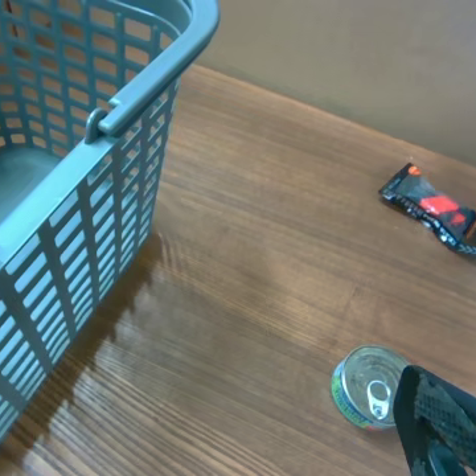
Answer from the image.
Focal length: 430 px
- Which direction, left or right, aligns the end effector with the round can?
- right
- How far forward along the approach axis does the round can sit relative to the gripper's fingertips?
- 24.0 centimetres
